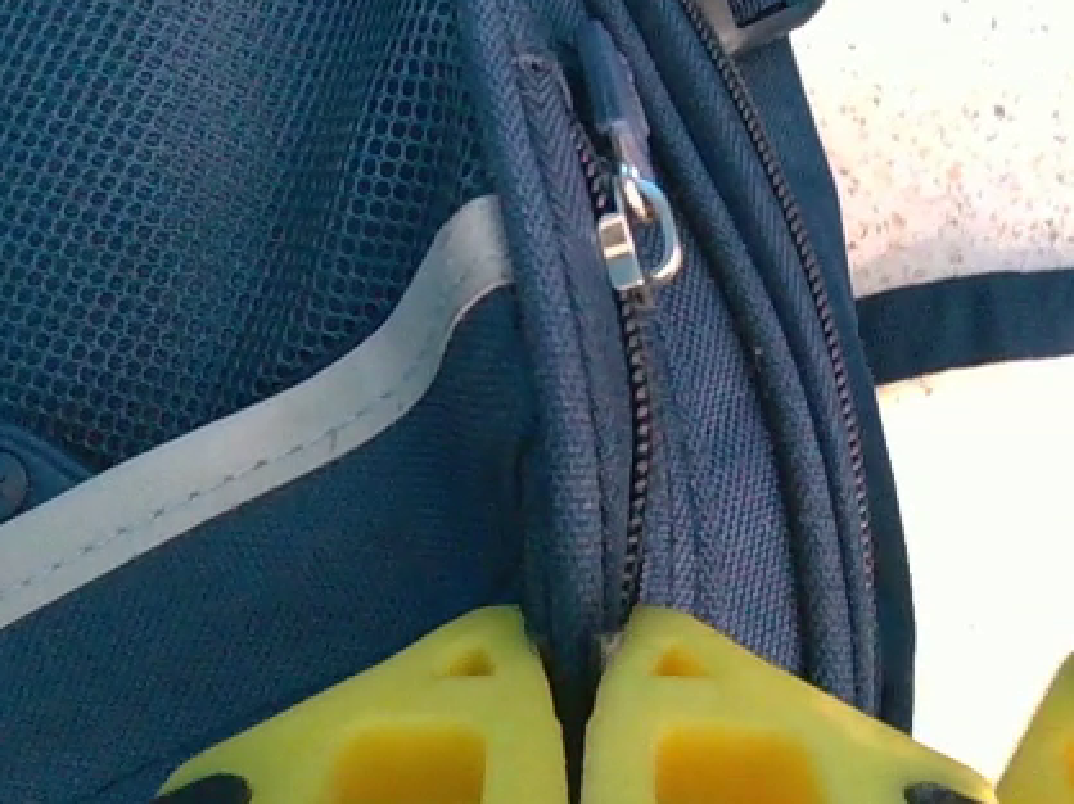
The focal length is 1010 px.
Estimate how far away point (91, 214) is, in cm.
13.2
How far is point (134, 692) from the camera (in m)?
0.124
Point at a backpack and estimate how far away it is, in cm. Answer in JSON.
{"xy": [294, 253], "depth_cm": 12.9}
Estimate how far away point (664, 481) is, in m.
0.103
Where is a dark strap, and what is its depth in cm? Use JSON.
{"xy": [1003, 317], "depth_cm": 26.6}
